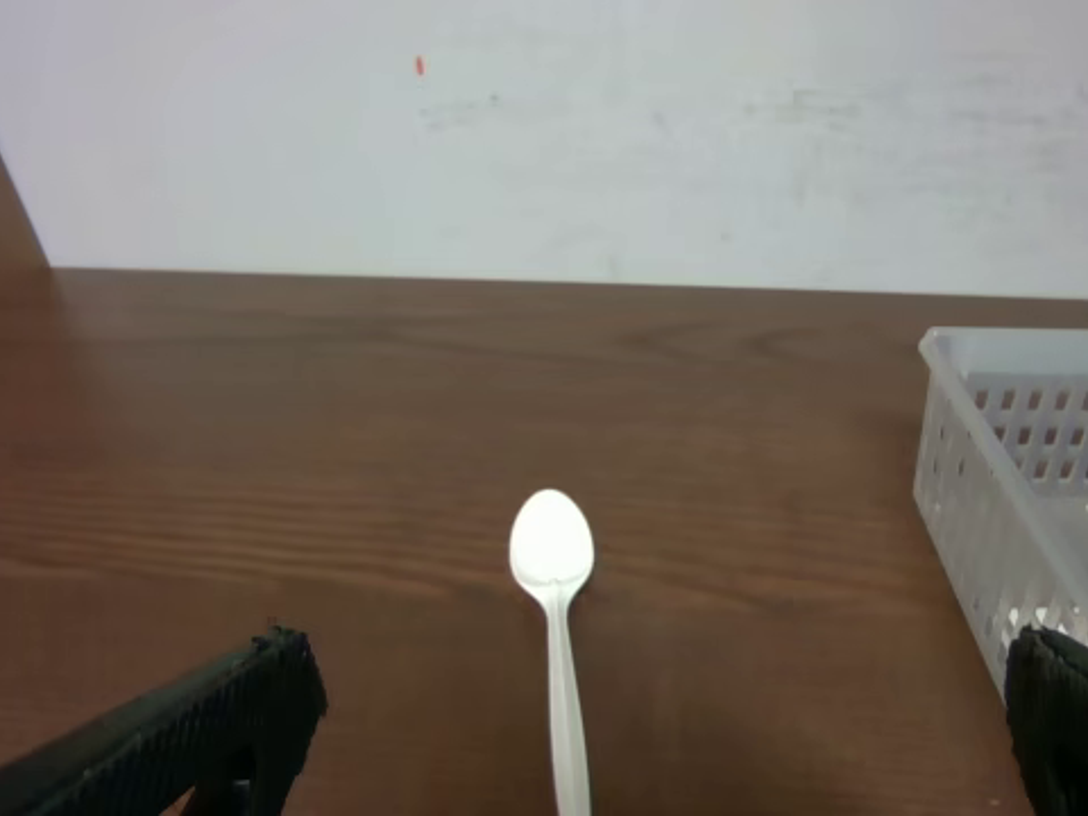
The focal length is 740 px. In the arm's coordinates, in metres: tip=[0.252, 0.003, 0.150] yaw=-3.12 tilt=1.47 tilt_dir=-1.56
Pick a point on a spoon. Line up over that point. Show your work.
Spoon: at (549, 551)
Going straight down, the gripper lands: below the image
Offset right in the image ≈ -0.043 m
Offset up in the image ≈ 0.184 m
Image right, in the arm's axes = (cos(yaw), sin(yaw)) = (cos(-3.12), sin(-3.12)) = (-1.000, -0.022)
Image up, in the arm's axes = (-sin(yaw), cos(yaw)) = (0.022, -1.000)
Move = offset right × image right + offset up × image up = -0.043 × (-1.000, -0.022) + 0.184 × (0.022, -1.000) = (0.047, -0.183) m
New position = tip + move = (0.252, 0.003) + (0.047, -0.183) = (0.299, -0.180) m
Distance to move = √(0.047² + (-0.183)²) = 0.189 m
Already lined up (within 0.02 m)? 0.189 ≥ 0.02, so no
